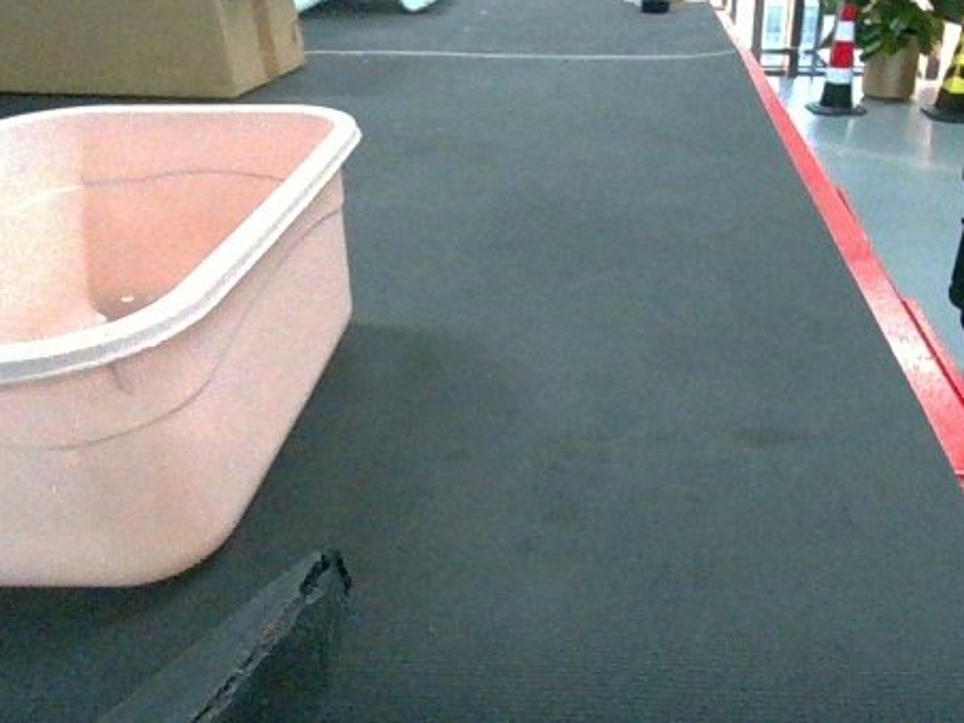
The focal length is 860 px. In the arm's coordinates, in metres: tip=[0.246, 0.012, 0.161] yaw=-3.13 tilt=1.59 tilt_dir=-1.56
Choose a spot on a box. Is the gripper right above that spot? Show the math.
Box: pixel (126, 345)
Where the gripper would land: below the image
Error right in the image ≈ -0.177 m
Error up in the image ≈ 0.183 m
Image right, in the arm's axes = (cos(yaw), sin(yaw)) = (cos(-3.13), sin(-3.13)) = (-1.000, -0.012)
Image up, in the arm's axes = (-sin(yaw), cos(yaw)) = (0.012, -1.000)
Move = error right * image right + error up * image up = -0.177 * (-1.000, -0.012) + 0.183 * (0.012, -1.000) = (0.179, -0.181) m
Goal = tip + move = (0.246, 0.012) + (0.179, -0.181) = (0.425, -0.169) m
Distance to move = sqrt(0.179^2 + (-0.181)^2) = 0.255 m
Lined up (within 0.02 m)? 0.255 >= 0.02, so no
